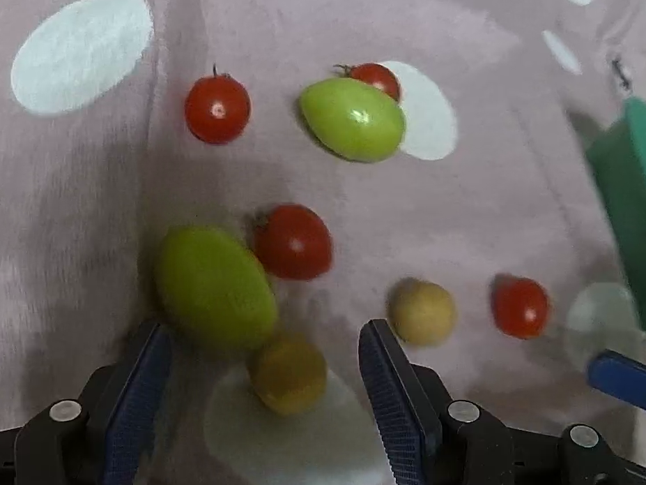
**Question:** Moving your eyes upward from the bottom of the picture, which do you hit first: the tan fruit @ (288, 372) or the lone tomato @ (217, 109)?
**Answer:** the tan fruit

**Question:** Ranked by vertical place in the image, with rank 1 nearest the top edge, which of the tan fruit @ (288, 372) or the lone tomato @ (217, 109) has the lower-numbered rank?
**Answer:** the lone tomato

